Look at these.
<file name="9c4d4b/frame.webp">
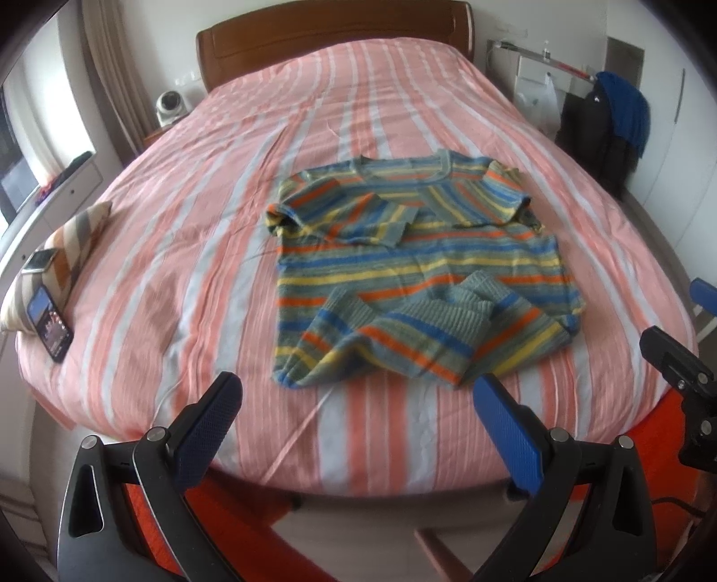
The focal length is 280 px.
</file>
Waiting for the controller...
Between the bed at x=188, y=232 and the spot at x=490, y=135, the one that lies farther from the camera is the spot at x=490, y=135.
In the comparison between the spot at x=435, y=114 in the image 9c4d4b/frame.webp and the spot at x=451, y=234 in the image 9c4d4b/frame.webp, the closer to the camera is the spot at x=451, y=234 in the image 9c4d4b/frame.webp.
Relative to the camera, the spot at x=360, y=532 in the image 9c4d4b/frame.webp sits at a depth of 614 mm.
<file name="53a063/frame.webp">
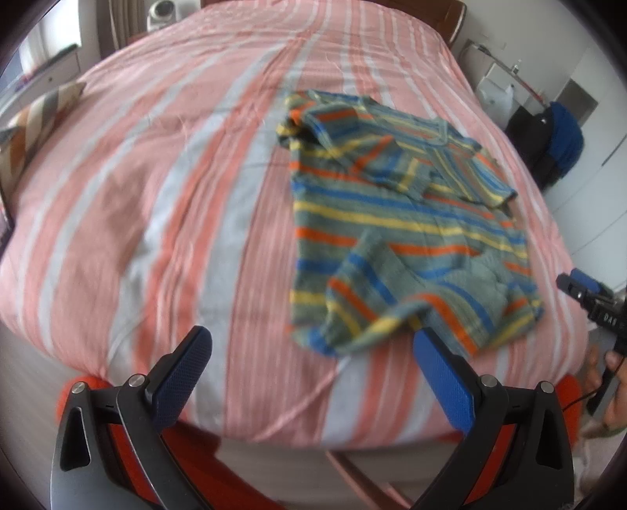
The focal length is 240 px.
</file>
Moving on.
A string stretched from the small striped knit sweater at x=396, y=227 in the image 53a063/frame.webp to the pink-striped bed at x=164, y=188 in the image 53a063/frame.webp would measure 259 mm.
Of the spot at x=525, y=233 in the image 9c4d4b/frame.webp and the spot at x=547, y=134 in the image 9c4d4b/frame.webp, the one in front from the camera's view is the spot at x=525, y=233 in the image 9c4d4b/frame.webp.
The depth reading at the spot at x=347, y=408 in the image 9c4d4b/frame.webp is 248 mm.
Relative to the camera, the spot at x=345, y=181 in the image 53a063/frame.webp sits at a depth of 256 mm.
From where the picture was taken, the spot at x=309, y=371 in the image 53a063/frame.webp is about 182 mm away.
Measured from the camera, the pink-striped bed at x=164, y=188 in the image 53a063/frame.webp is 233 mm away.
